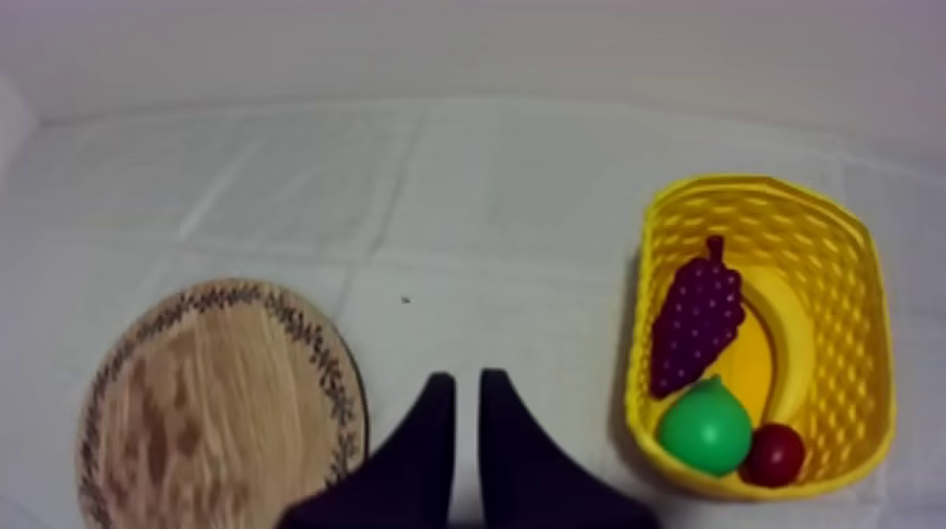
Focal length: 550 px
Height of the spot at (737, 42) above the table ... 89 mm
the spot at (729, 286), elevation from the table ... 46 mm
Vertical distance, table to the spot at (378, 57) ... 48 mm
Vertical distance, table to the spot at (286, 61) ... 50 mm
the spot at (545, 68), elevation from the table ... 36 mm
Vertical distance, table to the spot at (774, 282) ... 25 mm
